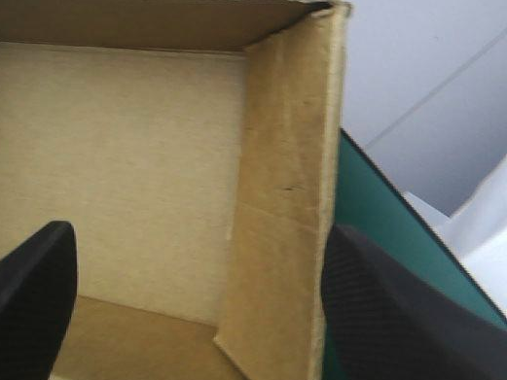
In the pointing direction, the distance still to close between the jaws and the box located at 163,123 is 21cm.
Laterally, the box located at 163,123 lies away from the gripper tips by 2cm left.
